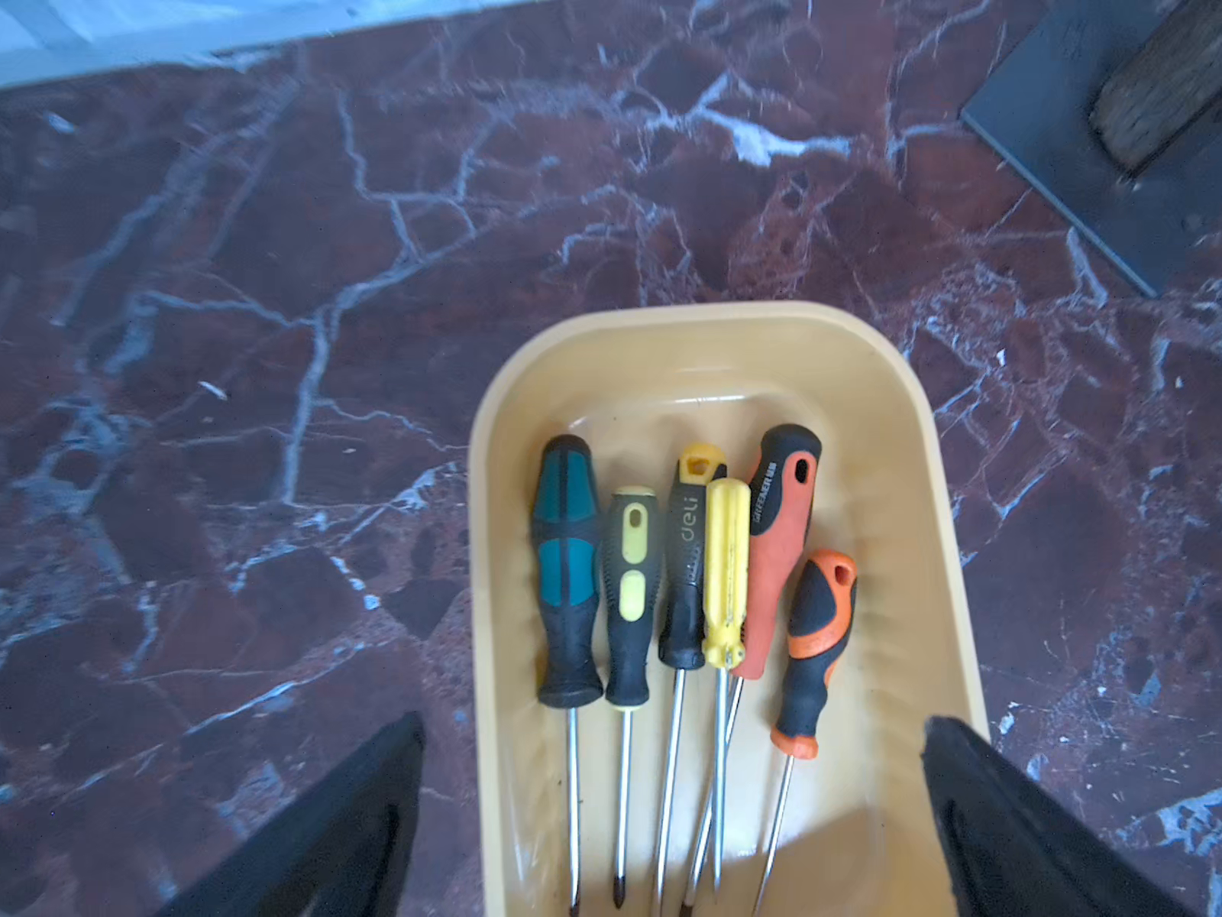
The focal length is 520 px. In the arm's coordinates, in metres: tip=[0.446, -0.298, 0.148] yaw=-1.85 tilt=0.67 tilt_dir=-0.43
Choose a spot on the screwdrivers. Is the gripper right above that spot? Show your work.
Screwdrivers: at (685, 604)
Where the gripper would land: (637, 645)
Offset right in the image ≈ 0.020 m
Offset up in the image ≈ 0.015 m
Image right, in the arm's axes = (cos(yaw), sin(yaw)) = (cos(-1.85), sin(-1.85)) = (-0.276, -0.961)
Image up, in the arm's axes = (-sin(yaw), cos(yaw)) = (0.961, -0.276)
Move = offset right × image right + offset up × image up = 0.020 × (-0.276, -0.961) + 0.015 × (0.961, -0.276) = (0.009, -0.023) m
Target = tip + move = (0.446, -0.298) + (0.009, -0.023) = (0.455, -0.321) m
Distance to move = √(0.009² + (-0.023)²) = 0.025 m
Lined up (within 0.02 m)? 0.025 ≥ 0.02, so no
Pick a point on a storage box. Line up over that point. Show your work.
Storage box: at (923, 555)
Where the gripper would land: (637, 645)
Offset right in the image ≈ 0.104 m
Offset up in the image ≈ 0.033 m
Image right, in the arm's axes = (cos(yaw), sin(yaw)) = (cos(-1.85), sin(-1.85)) = (-0.276, -0.961)
Image up, in the arm's axes = (-sin(yaw), cos(yaw)) = (0.961, -0.276)
Move = offset right × image right + offset up × image up = 0.104 × (-0.276, -0.961) + 0.033 × (0.961, -0.276) = (0.003, -0.109) m
Target = tip + move = (0.446, -0.298) + (0.003, -0.109) = (0.449, -0.407) m
Distance to move = √(0.003² + (-0.109)²) = 0.109 m
Lined up already (within 0.02 m)? 0.109 ≥ 0.02, so no
